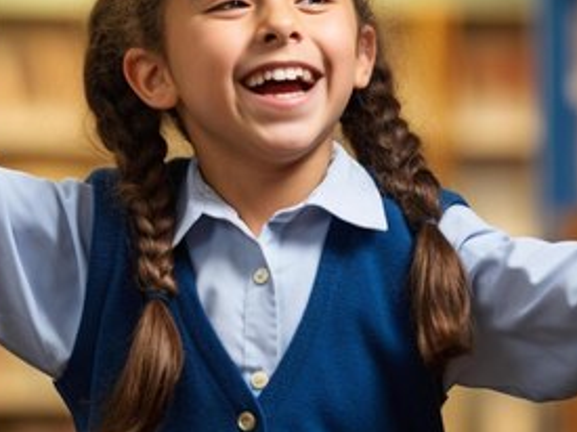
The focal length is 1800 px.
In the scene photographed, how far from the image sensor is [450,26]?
793 centimetres

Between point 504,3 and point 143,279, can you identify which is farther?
point 504,3

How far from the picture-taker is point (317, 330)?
1.76 metres

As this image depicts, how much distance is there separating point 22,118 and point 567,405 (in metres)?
3.15

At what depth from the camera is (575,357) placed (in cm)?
174

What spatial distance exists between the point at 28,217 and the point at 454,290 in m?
0.43

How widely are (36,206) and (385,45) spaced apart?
447 millimetres

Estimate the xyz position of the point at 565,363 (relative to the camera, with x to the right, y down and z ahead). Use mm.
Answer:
(268, 143, 1751)

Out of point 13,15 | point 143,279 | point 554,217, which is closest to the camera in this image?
point 143,279

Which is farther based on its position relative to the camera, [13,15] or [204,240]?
[13,15]

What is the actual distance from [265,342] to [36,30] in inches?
245

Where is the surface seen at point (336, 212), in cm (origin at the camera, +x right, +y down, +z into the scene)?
(5, 0, 179)

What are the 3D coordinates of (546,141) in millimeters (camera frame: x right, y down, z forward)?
(903, -261, 6312)

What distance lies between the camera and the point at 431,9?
312 inches

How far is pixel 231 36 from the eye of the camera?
1.78m

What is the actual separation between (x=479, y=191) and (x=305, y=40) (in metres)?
6.25

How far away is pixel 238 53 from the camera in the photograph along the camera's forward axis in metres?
1.78

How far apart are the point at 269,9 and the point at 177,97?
6.6 inches

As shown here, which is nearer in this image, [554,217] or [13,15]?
[554,217]

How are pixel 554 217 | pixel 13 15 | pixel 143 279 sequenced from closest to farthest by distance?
pixel 143 279 < pixel 554 217 < pixel 13 15

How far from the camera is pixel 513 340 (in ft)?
5.83

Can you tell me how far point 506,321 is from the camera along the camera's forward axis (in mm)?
1766

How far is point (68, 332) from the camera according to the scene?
1.82 m
